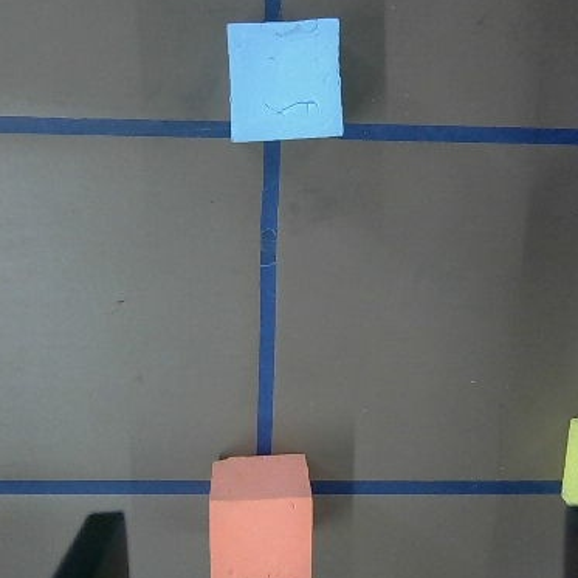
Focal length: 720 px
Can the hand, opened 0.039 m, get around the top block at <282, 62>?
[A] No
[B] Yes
A
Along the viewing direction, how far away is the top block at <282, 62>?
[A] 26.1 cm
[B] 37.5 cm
B
